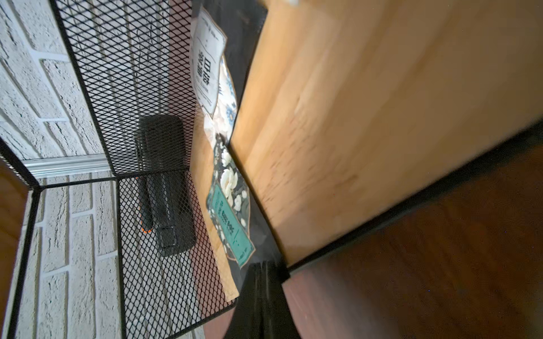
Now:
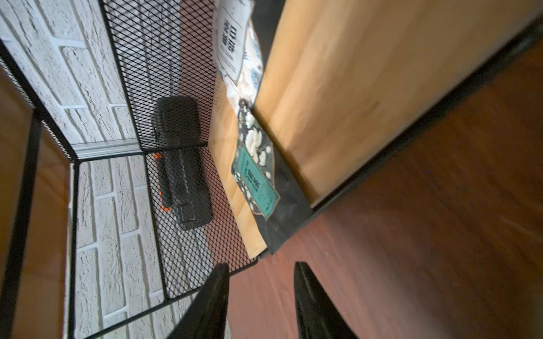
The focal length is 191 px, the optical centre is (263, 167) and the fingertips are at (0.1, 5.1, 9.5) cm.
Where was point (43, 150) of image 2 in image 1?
out of view
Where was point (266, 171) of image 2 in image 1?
[241, 217]
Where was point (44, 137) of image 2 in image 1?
out of view
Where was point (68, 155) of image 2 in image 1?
[25, 182]
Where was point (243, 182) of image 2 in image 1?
[217, 220]
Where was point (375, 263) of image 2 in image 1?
out of view
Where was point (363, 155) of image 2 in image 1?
[340, 230]
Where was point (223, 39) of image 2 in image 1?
[198, 70]
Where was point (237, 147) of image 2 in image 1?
[212, 183]
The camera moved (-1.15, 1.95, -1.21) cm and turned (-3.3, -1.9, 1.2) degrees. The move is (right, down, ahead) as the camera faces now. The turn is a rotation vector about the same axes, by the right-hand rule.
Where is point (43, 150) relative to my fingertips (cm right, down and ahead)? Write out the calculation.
In image 1: out of view, so can't triangulate
Depth by eye ≈ 14.6 cm
Right of the camera = (x - centre x) × depth / focal length = (43 - 263) × 14.6 / 191 = -16.8 cm
Down from the camera = (y - centre y) × depth / focal length = (150 - 167) × 14.6 / 191 = -1.3 cm
From the fingertips = (right, down, depth) - fingertips = (-16.8, -1.3, 14.6) - (0.1, 5.1, 9.5) = (-16.9, -6.4, 5.1) cm
Is that point where the fingertips would close? no
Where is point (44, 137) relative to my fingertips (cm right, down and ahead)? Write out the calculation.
In image 1: out of view, so can't triangulate
Depth by eye ≈ 14.9 cm
Right of the camera ≈ -17.2 cm
Down from the camera ≈ -2.1 cm
From the fingertips = (right, down, depth) - fingertips = (-17.2, -2.1, 14.9) - (0.1, 5.1, 9.5) = (-17.3, -7.2, 5.4) cm
Is that point where the fingertips would close? no
